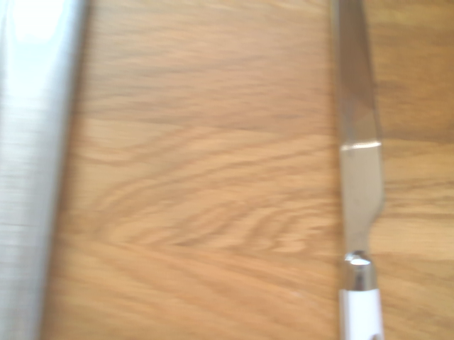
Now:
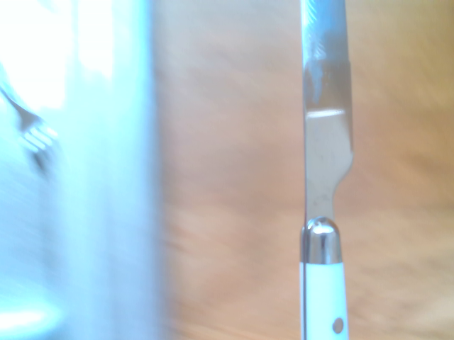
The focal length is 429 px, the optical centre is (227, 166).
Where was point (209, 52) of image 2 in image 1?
out of view
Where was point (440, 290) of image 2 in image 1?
[386, 228]
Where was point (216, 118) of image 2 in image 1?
[153, 33]
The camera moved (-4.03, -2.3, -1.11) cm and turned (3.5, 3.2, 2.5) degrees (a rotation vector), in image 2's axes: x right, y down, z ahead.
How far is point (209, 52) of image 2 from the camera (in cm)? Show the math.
In image 1: out of view, so can't triangulate
Depth ≈ 20.7 cm
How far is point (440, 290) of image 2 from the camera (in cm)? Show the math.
In image 1: (386, 228)
Lens distortion: small
Corrected for the turn = (386, 228) rotated by (-3.5, -3.2, -2.5) degrees = (364, 247)
Disparity in x = 364 - 440 = -76 px
Pixels from centre = 364 - 227 = 137 px
Depth = (focal length × move right - pixels from centre × move ahead) / disparity = (429 × (-4.03) - 137 × (-1.11)) / (-76) = (-1728.87 - (-152.07)) / (-76) = -1576.8 / (-76) = 20.7 cm
